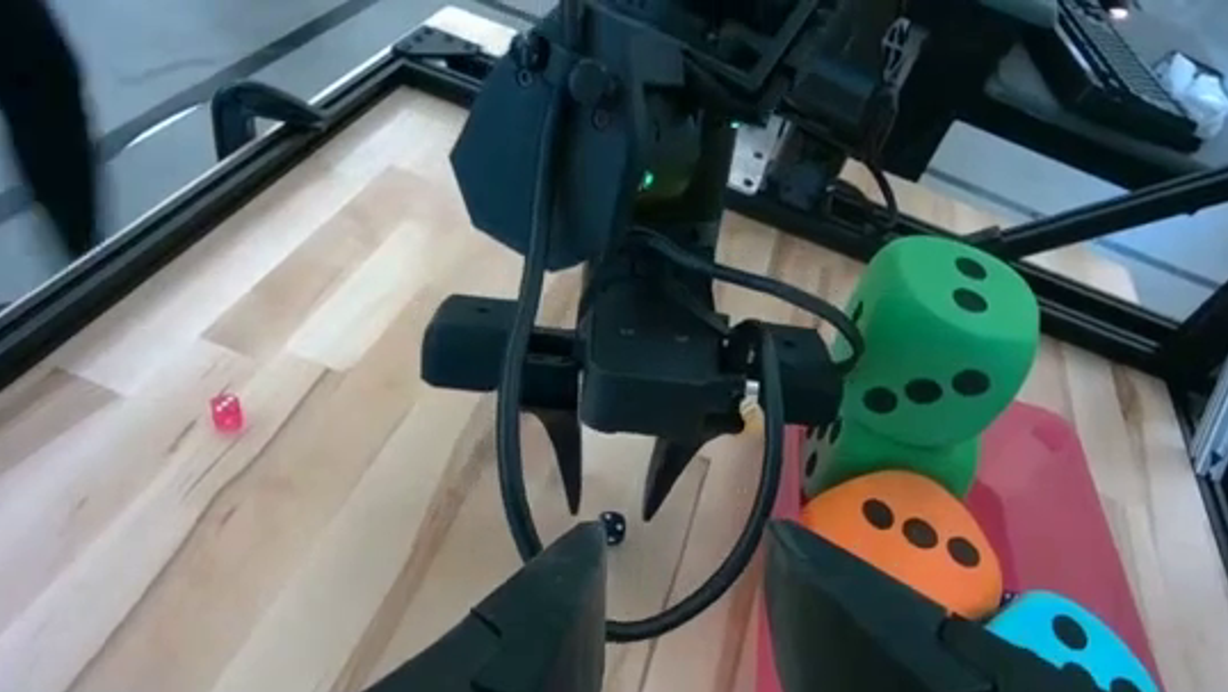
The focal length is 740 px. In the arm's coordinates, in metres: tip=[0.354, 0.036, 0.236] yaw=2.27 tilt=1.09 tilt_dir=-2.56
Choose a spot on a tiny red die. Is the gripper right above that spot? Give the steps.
Tiny red die: pixel (224, 412)
Spot straight below the gripper: below the image
Offset right in the image ≈ -0.175 m
Offset up in the image ≈ 0.204 m
Image right, in the arm's axes = (cos(yaw), sin(yaw)) = (cos(2.27), sin(2.27)) = (-0.644, 0.765)
Image up, in the arm's axes = (-sin(yaw), cos(yaw)) = (-0.765, -0.644)
Move = offset right * image right + offset up * image up = -0.175 * (-0.644, 0.765) + 0.204 * (-0.765, -0.644) = (-0.043, -0.265) m
Goal = tip + move = (0.354, 0.036) + (-0.043, -0.265) = (0.311, -0.229) m
Distance to move = sqrt((-0.043)^2 + (-0.265)^2) = 0.268 m
Lined up (within 0.02 m)? 0.268 >= 0.02, so no
